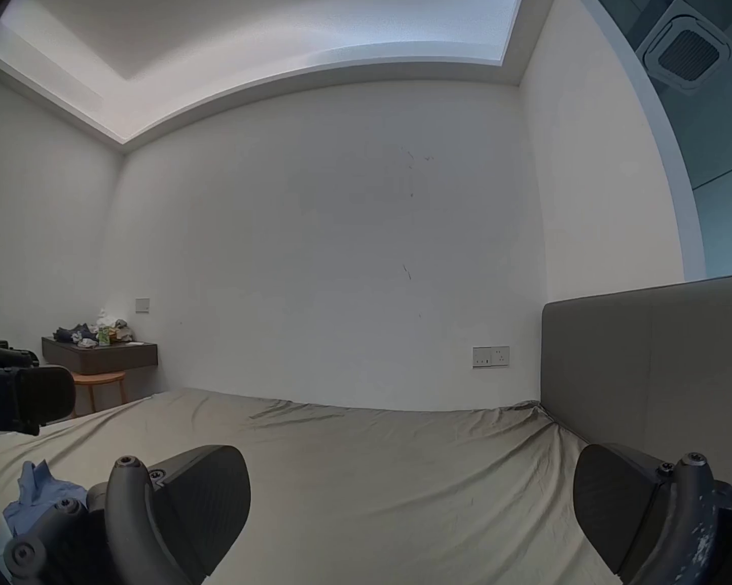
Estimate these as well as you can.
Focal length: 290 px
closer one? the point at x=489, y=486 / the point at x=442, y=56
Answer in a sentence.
Looking at the point at x=489, y=486 and the point at x=442, y=56, the camera sits closer to the point at x=489, y=486.

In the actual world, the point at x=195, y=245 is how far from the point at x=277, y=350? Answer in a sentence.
The straight-line distance between the point at x=195, y=245 and the point at x=277, y=350 is 2.8 feet.

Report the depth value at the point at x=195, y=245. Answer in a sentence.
Looking through the camera, the point at x=195, y=245 is about 5.2 feet away.

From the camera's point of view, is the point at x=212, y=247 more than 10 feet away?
no

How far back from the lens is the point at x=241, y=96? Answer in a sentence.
The distance from the camera to the point at x=241, y=96 is 5.1 feet.

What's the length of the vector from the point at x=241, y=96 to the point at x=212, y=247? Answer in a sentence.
The actual distance between the point at x=241, y=96 and the point at x=212, y=247 is close to 3.4 feet.

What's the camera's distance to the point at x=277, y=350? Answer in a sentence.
The z-distance from the camera to the point at x=277, y=350 is 4.7 feet.

